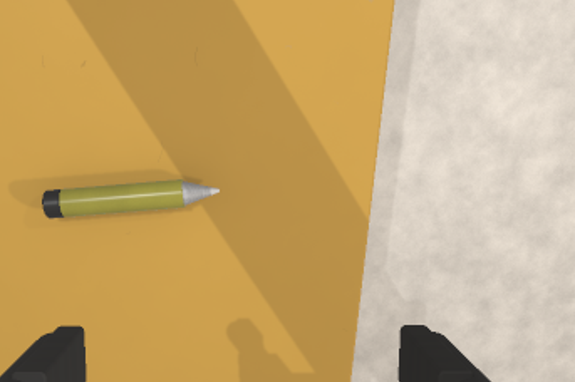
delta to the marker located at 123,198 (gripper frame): 7.5 cm to the left; 2.7 cm up; 19.2 cm forward
